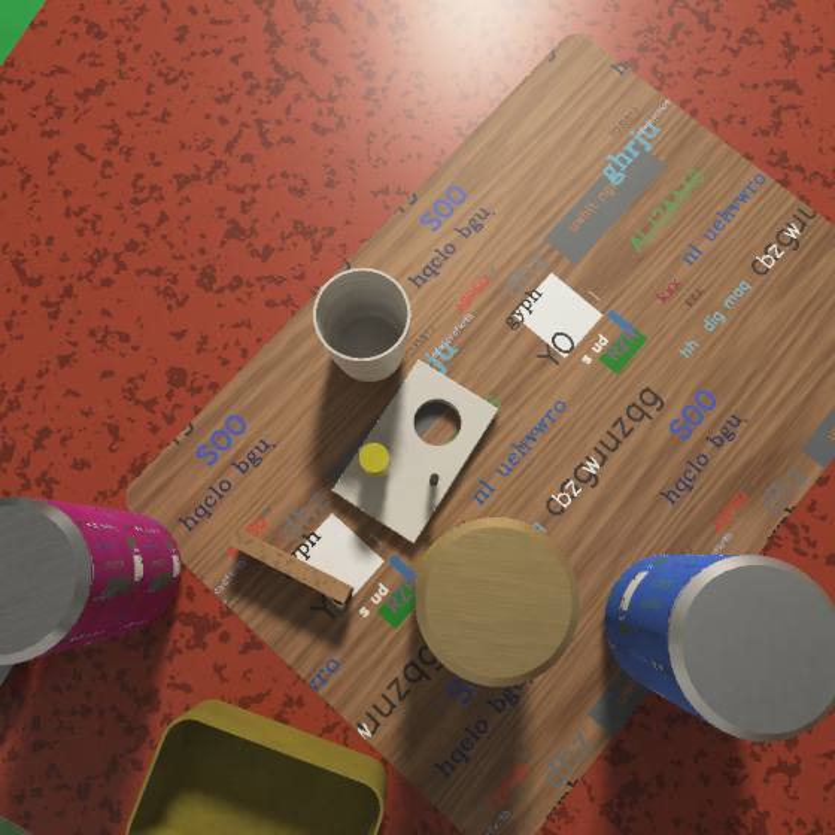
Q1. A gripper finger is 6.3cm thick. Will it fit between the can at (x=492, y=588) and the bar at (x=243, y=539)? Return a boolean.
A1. false

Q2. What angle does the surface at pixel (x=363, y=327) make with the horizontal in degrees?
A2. 1°

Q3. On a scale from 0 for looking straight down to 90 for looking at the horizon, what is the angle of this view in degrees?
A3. 11°

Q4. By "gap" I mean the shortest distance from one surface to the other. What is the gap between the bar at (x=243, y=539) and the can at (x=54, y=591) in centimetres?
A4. 3.1cm

